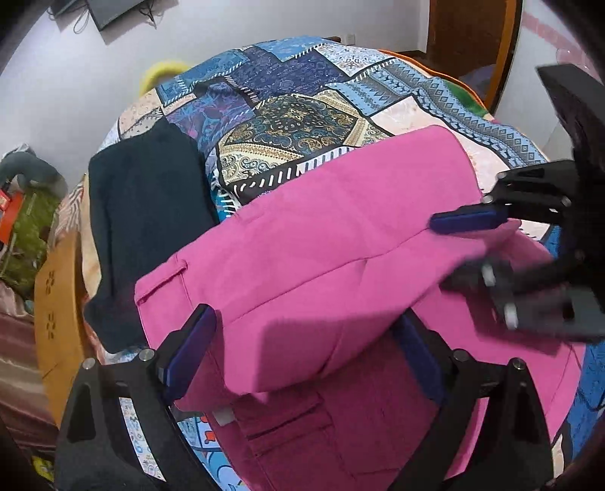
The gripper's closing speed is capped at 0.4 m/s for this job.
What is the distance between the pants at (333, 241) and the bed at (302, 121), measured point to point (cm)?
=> 20.9 cm.
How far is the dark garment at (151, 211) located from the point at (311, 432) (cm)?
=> 28.0 cm.
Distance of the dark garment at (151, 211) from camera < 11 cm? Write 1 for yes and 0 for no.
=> 0
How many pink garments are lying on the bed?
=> One
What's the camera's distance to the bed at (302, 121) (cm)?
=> 27.3 cm.
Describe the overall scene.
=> Black gripper fingers are around a pink piece of clothing on a bed with a colourful patterned cover. A dark folded cloth lies beside it, and there are assorted items at the left. A pale wall and a brown door are in the background.
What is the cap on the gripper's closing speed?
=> The gripper's closing speed is capped at 0.4 m/s.
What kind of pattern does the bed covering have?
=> It has a patchwork-style pattern of differently decorated sections, many of them blue.
